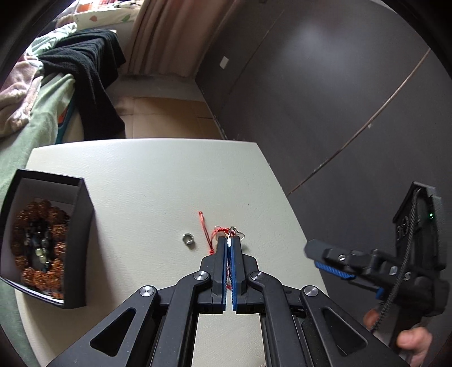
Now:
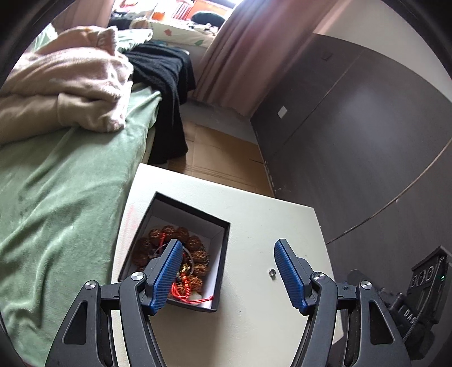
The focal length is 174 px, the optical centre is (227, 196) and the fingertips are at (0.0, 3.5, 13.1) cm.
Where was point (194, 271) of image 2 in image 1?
[55, 252]
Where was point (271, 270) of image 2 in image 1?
[185, 235]
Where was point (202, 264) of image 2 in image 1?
[62, 242]
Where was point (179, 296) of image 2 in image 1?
[43, 287]
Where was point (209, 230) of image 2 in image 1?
[70, 194]
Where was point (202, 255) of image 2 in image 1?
[60, 230]
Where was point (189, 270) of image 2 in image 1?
[47, 253]
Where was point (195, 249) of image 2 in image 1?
[53, 224]
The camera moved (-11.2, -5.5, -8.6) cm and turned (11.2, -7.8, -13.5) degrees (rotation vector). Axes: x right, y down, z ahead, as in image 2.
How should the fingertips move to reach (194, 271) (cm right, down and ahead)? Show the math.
In image 1: (55, 252)
Lens distortion: too large to triangulate
Depth by eye ≈ 18.9 cm
Right of the camera ≈ -3.8 cm
Down from the camera ≈ 8.8 cm
From the fingertips = (right, down, depth) − fingertips = (-3.8, 8.8, 18.9) − (0.0, 3.5, 13.1) = (-3.8, 5.3, 5.8) cm
Between the fingers? no
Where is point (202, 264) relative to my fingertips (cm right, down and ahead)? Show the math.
In image 1: (62, 242)
Lens distortion: too large to triangulate
Depth by eye ≈ 19.8 cm
Right of the camera ≈ -3.0 cm
Down from the camera ≈ 8.3 cm
From the fingertips = (right, down, depth) − fingertips = (-3.0, 8.3, 19.8) − (0.0, 3.5, 13.1) = (-3.0, 4.8, 6.7) cm
Between the fingers? no
